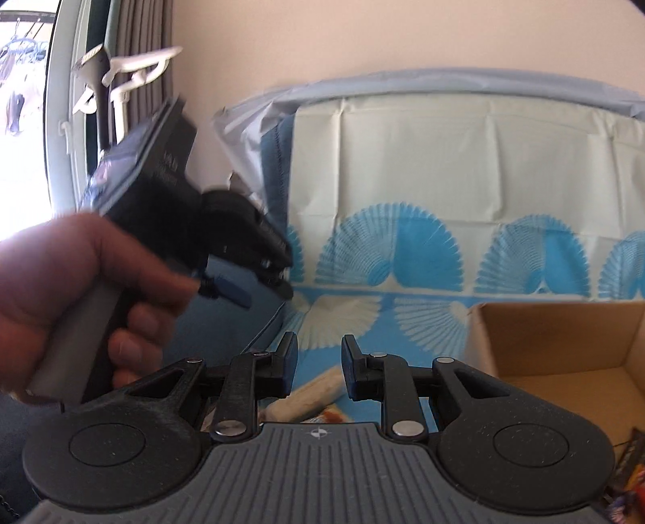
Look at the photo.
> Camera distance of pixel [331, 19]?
60.8 centimeters
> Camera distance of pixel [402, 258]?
53.7 centimeters
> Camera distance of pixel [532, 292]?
47.0 centimeters
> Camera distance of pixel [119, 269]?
12.3 centimeters
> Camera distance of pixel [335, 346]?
46.8 centimeters
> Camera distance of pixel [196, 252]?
19.3 centimeters
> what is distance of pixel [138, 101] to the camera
66.9 centimeters
